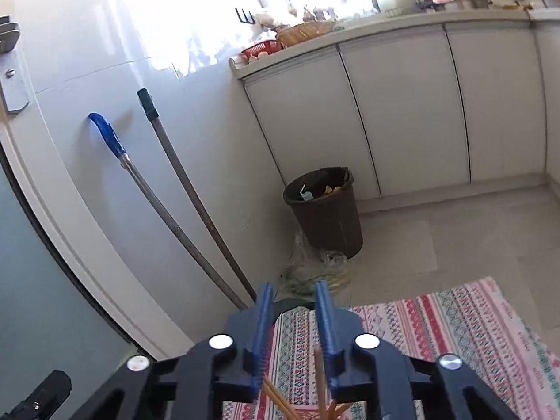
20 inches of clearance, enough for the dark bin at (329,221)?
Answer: yes
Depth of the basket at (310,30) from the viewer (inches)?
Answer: 34.6 inches
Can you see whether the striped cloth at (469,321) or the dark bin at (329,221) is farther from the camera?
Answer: the dark bin
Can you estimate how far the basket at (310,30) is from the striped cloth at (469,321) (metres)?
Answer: 1.086 metres
